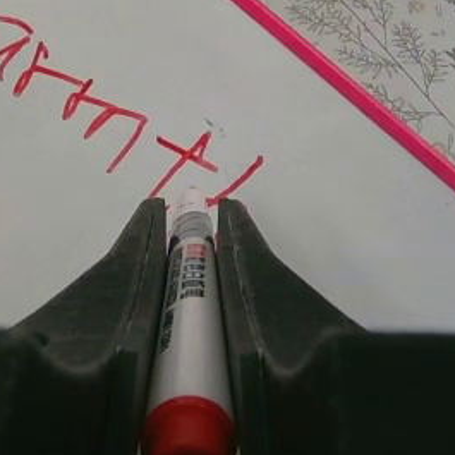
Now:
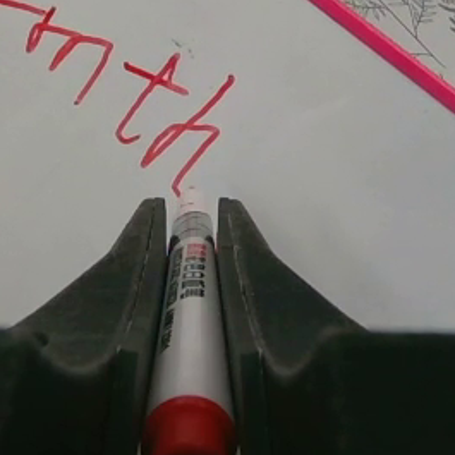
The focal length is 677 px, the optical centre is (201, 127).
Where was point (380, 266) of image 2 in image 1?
hidden
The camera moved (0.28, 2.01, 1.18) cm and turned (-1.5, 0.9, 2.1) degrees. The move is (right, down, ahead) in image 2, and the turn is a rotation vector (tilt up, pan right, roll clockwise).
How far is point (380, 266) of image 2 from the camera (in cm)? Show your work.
Same point in image 1: hidden, so can't triangulate
Depth by eye ≈ 22.7 cm
